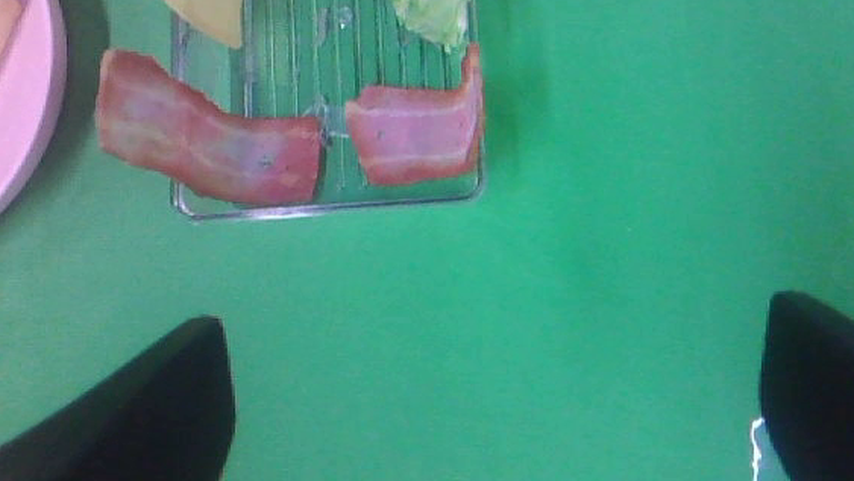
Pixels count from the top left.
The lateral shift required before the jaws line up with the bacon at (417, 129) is 26 mm left.
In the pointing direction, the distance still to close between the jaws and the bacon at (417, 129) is 248 mm.
